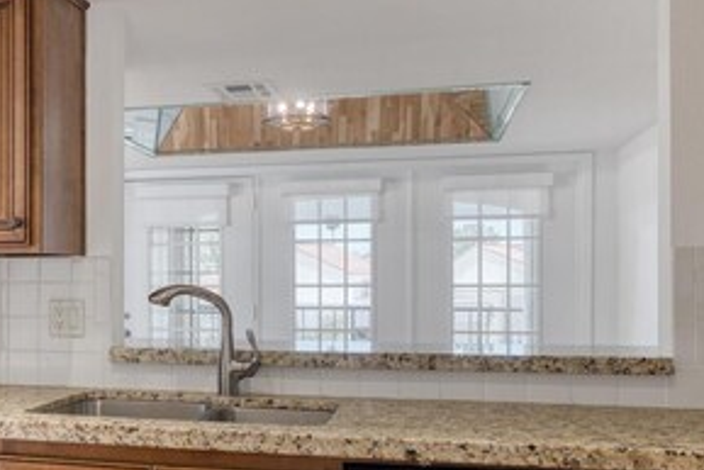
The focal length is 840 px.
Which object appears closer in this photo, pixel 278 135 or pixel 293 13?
pixel 293 13

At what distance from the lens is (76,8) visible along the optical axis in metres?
2.52

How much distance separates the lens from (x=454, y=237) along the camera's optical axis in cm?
574

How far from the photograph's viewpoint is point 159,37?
3000mm

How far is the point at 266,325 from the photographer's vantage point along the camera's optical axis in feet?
18.9

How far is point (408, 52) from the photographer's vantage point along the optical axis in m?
3.37

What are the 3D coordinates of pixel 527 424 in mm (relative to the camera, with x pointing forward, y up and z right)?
(1996, -433, 384)

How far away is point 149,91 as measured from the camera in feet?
12.2

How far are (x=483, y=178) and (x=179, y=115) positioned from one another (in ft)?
7.40

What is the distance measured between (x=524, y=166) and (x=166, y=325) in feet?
8.34

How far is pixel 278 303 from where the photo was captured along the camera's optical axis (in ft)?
18.8

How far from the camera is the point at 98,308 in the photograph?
8.25 feet

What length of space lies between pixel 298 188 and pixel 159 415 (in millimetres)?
3483

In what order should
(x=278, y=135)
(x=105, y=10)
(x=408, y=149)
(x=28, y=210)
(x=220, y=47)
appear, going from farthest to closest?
(x=408, y=149), (x=278, y=135), (x=220, y=47), (x=105, y=10), (x=28, y=210)

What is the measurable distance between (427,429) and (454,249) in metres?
3.89

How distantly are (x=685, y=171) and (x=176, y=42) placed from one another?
1.71 metres

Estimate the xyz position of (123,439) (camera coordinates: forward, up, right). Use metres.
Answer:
(1.81, -0.46, -0.51)

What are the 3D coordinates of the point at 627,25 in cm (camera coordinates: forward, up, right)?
(316, 70, 90)

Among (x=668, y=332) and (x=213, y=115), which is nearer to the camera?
(x=668, y=332)

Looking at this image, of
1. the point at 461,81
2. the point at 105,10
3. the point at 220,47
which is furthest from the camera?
the point at 461,81

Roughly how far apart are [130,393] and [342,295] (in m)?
3.38

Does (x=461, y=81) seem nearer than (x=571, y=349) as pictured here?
No

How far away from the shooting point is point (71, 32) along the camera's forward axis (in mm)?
2488
